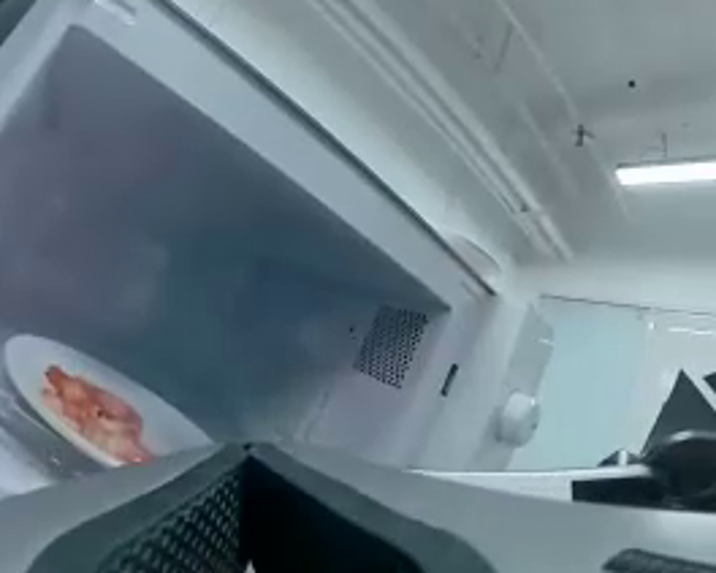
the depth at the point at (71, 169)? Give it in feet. 1.0
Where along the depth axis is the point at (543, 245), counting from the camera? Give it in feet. 13.2
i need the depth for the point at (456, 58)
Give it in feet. 9.3
